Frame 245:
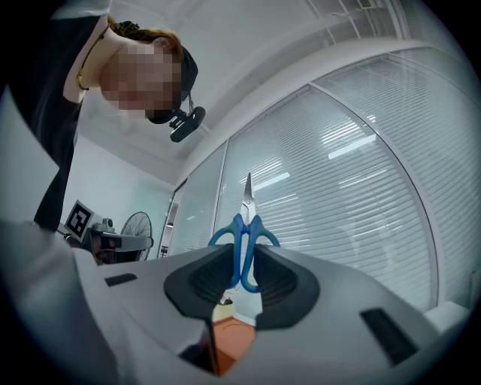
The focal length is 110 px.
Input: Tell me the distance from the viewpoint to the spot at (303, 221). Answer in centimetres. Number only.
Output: 43.5
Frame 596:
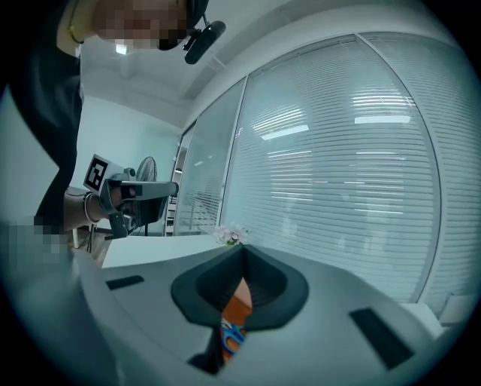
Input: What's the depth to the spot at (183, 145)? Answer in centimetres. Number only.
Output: 234.6
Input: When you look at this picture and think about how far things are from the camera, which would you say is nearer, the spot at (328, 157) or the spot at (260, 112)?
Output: spot at (328, 157)
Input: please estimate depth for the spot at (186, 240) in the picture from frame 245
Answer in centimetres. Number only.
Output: 106.5
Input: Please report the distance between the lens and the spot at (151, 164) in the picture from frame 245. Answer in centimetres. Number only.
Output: 240.8
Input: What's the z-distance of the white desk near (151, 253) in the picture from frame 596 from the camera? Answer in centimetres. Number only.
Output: 41.7
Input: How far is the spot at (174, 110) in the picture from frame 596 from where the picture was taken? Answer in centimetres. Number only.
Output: 221.3
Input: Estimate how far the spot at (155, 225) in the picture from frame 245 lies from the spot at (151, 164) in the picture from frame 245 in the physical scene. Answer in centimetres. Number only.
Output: 154.4
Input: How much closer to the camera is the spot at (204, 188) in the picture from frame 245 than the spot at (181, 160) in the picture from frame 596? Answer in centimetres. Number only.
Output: 113.9
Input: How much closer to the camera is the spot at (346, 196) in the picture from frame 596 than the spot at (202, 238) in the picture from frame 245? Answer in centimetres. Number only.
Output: 53.4
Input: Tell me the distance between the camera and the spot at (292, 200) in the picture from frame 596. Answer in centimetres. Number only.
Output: 47.3
